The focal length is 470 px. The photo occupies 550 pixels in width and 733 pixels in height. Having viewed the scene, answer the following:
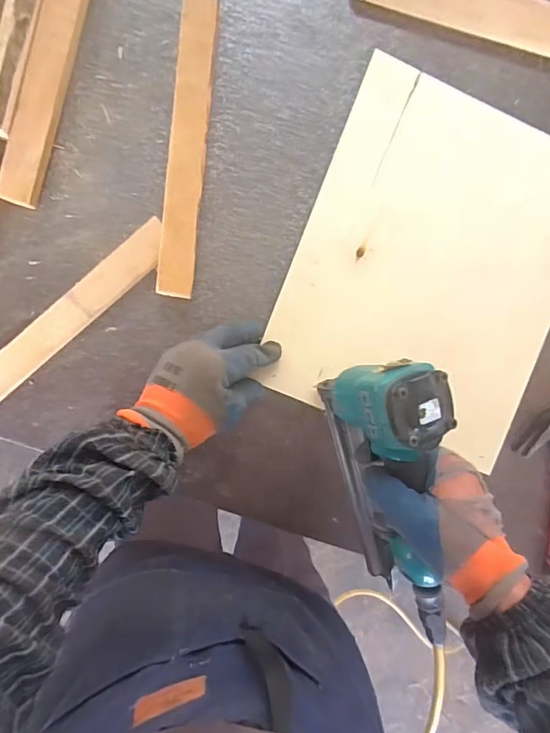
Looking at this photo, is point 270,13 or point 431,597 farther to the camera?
point 270,13

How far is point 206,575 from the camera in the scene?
0.594 m

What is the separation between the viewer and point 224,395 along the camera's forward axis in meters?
0.438

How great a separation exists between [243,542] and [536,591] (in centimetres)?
68.9

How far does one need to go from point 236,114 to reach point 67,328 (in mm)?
280

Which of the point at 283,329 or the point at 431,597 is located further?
the point at 283,329

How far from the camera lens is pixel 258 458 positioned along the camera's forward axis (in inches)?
21.10

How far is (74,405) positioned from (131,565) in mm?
268

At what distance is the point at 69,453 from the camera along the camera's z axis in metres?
0.379

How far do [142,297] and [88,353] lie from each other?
0.084 m

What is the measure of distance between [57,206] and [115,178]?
6.6 cm

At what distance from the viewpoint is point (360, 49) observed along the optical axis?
0.510 m

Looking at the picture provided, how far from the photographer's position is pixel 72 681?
0.439m

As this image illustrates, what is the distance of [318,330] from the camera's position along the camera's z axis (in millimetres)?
501

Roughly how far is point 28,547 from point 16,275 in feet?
0.957

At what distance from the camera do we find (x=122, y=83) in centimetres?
48.7

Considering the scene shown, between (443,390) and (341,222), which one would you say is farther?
(341,222)

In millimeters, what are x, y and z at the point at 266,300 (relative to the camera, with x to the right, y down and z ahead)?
(-9, -69, 509)

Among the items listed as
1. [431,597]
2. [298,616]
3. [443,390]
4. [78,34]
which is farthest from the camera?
[298,616]

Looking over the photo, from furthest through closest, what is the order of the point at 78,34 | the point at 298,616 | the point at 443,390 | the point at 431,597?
the point at 298,616
the point at 78,34
the point at 431,597
the point at 443,390

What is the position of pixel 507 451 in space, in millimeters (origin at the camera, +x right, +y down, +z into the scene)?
(270, 101, 542)

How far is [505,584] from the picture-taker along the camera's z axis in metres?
0.333

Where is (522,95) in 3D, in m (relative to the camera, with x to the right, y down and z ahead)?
(0.266, -0.290, 0.526)
